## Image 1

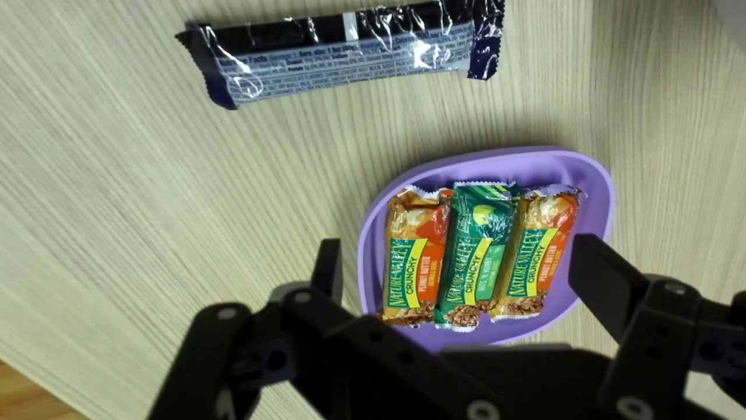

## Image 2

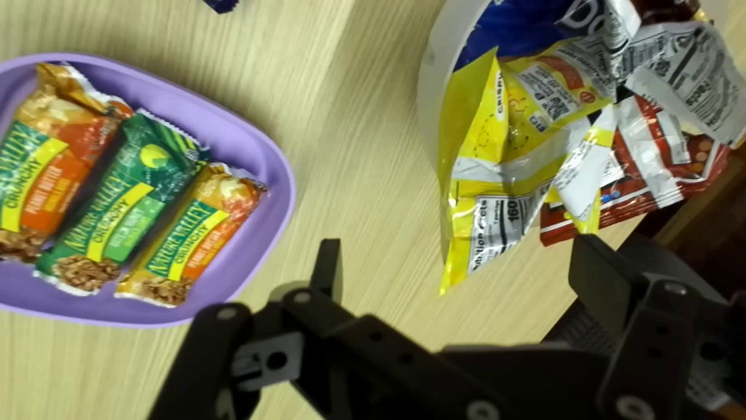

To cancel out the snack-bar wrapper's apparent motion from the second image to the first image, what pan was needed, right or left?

right

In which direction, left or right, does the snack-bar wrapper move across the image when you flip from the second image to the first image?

right

